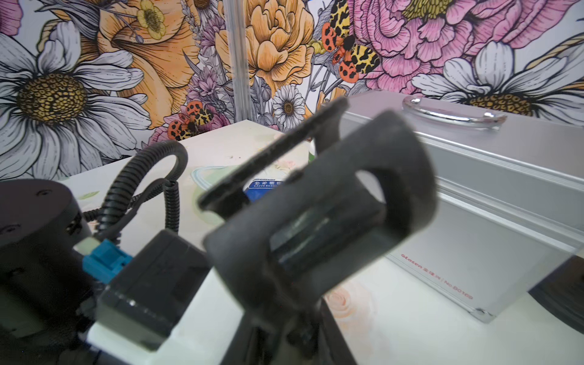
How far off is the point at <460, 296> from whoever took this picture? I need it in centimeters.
22.7
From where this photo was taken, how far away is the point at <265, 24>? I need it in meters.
0.550
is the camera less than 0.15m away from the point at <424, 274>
no
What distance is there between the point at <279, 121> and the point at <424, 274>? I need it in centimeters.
54.8
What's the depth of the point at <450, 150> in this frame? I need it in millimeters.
184
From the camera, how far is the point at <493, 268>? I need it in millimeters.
194
